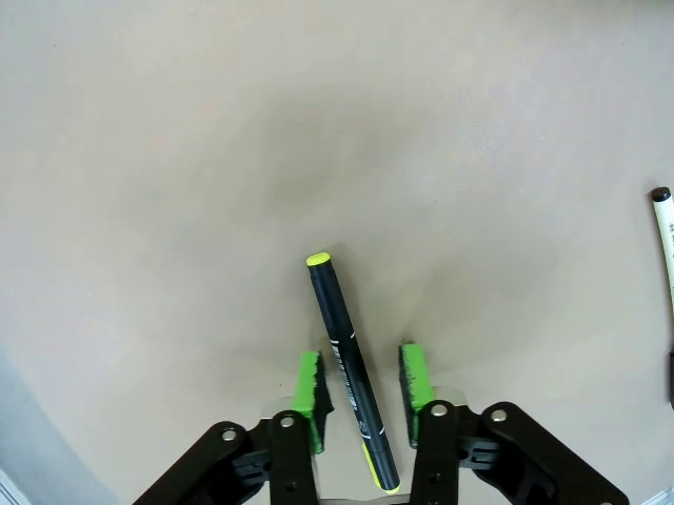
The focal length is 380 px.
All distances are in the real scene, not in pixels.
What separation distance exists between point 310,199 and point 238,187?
29mm

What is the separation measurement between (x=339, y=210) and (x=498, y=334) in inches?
3.38

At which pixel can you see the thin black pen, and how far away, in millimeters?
(347, 352), 149 millimeters

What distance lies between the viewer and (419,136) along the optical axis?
0.134m

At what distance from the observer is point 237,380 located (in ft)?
0.569

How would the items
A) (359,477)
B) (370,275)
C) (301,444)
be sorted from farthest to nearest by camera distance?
1. (359,477)
2. (370,275)
3. (301,444)

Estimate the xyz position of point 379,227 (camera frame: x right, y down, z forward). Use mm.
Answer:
(17, -11, 145)

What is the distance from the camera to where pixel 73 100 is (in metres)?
0.143

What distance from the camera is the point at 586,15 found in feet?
0.358

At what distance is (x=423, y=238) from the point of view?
14.4 cm

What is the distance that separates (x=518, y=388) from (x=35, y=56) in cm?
30.0

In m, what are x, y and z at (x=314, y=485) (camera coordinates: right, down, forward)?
(-0.005, 0.054, 0.078)

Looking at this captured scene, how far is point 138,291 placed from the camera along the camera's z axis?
166 millimetres

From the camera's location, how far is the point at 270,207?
0.485ft

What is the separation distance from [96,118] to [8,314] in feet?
0.513

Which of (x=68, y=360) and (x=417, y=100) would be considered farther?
(x=68, y=360)

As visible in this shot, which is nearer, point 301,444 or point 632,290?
point 301,444

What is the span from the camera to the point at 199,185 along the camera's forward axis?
148 mm
